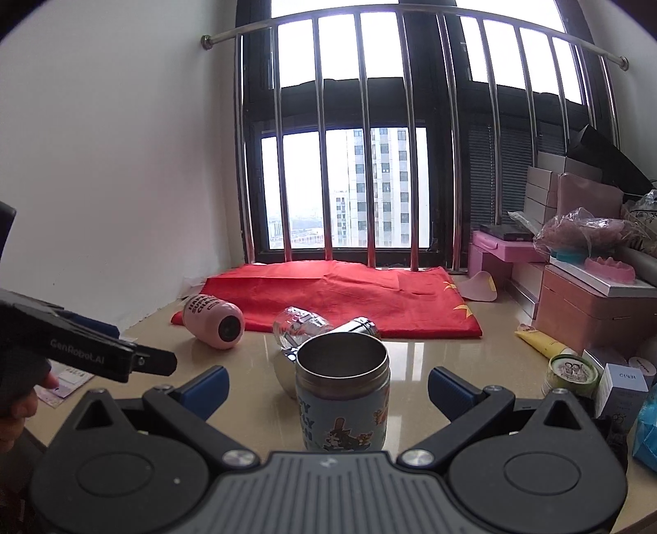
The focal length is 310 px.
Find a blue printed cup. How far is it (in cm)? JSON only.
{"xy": [327, 410], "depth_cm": 22.5}
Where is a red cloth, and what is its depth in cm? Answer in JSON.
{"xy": [423, 304], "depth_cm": 64.0}
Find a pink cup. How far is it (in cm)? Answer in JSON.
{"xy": [213, 319], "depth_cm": 47.2}
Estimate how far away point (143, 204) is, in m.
0.636
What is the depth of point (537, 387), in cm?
33.9
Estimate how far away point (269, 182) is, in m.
1.002
